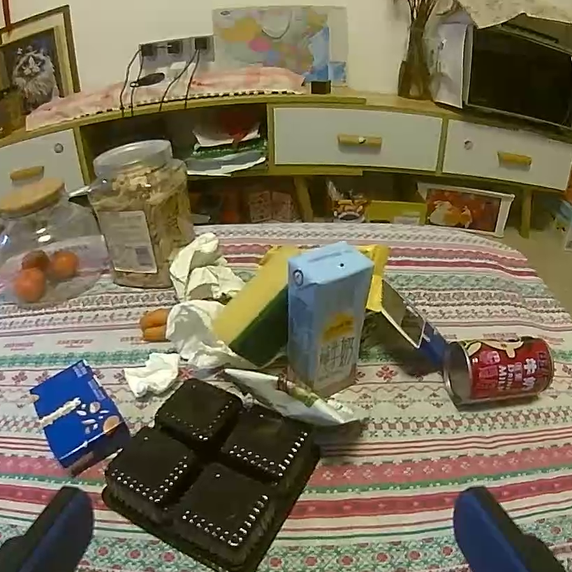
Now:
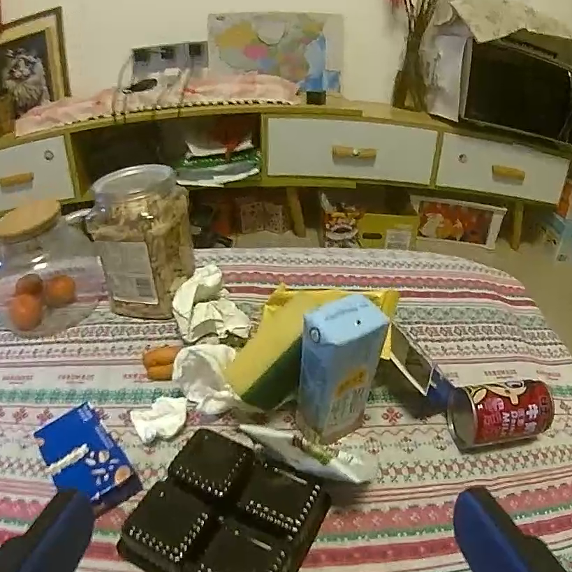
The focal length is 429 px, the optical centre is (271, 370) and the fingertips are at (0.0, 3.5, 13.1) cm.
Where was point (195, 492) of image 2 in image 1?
[180, 436]
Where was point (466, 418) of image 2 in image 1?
[463, 375]
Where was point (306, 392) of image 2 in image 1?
[294, 343]
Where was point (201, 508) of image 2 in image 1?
[184, 451]
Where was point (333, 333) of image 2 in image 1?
[316, 274]
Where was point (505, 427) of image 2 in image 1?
[502, 381]
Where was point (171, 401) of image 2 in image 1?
[164, 356]
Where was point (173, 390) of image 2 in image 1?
[167, 349]
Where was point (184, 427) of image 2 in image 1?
[175, 382]
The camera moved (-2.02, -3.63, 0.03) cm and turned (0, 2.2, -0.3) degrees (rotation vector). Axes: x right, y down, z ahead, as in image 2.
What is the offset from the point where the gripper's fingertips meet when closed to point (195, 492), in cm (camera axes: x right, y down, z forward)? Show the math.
Match in image 1: (180, 436)
Lens distortion: small
Corrected for the turn = (180, 436) rotated by (0, -2.2, 0.3) degrees = (162, 436)
Shift in y = 436 - 492 = -56 px
Pixels from centre = 436 - 370 = 66 px
Depth = (focal length × move down - pixels from centre × move ahead) / shift = (429 × (-3.63) - 66 × 0.03) / (-56) = (-1557.27 - 1.98) / (-56) = -1559.25 / (-56) = 27.8 cm
Right of the camera ≈ -5.1 cm
Down from the camera ≈ 8.2 cm
Offset = (right, down, depth) - fingertips = (-5.1, 8.2, 27.8) - (0.0, 3.5, 13.1) = (-5.1, 4.7, 14.7) cm
Between the fingers? no
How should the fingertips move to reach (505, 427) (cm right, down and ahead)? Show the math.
Match in image 1: (502, 381)
Lens distortion: too large to triangulate
Depth ≈ 30.4 cm
Right of the camera ≈ 18.7 cm
Down from the camera ≈ 4.6 cm
Offset = (right, down, depth) - fingertips = (18.7, 4.6, 30.4) - (0.0, 3.5, 13.1) = (18.7, 1.1, 17.3) cm
Between the fingers? no
